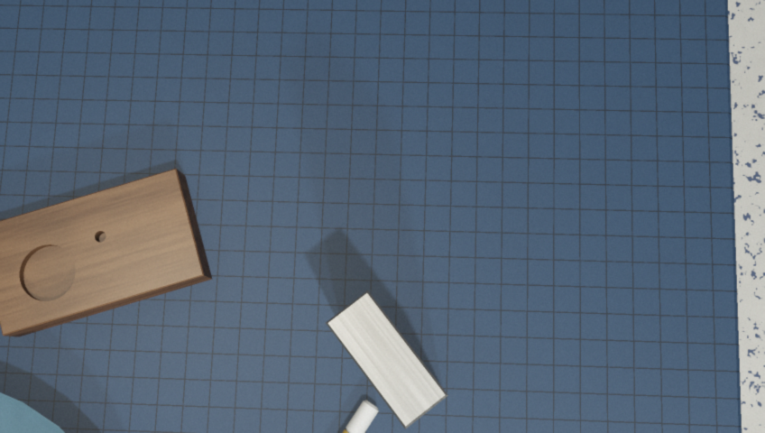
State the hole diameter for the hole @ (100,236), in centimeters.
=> Roughly 0.5 centimeters
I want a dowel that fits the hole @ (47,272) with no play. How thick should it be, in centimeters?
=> Roughly 2.4 centimeters
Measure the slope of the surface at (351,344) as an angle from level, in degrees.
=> Roughly 1 deg
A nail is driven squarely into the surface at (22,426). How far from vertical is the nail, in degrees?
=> Roughly 29 deg
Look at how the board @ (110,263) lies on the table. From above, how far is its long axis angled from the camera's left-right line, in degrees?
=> Roughly 16 deg
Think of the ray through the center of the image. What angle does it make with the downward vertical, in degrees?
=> Roughly 10 deg
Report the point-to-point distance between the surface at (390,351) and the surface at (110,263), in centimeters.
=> Roughly 13.5 centimeters
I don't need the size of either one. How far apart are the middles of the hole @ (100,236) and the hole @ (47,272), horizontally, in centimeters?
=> Roughly 2.6 centimeters
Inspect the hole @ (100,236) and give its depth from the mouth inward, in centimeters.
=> Roughly 0.6 centimeters
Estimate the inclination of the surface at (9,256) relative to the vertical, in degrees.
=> Roughly 90 deg
